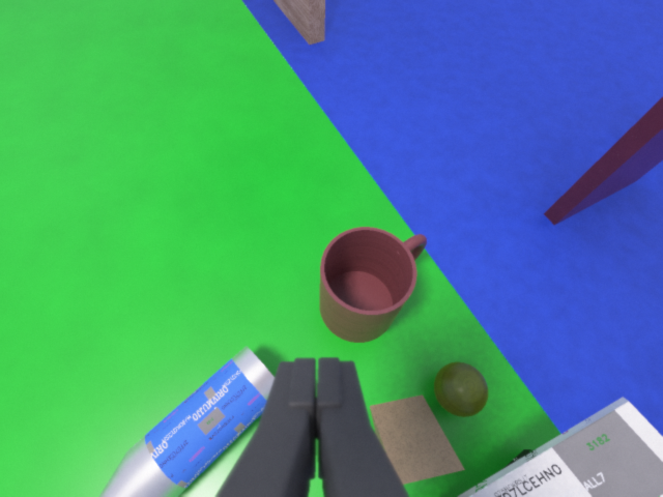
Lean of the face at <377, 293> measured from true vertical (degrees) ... 90
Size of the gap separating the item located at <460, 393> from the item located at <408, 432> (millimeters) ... 9
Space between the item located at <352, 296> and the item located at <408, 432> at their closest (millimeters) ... 54
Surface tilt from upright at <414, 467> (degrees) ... 48
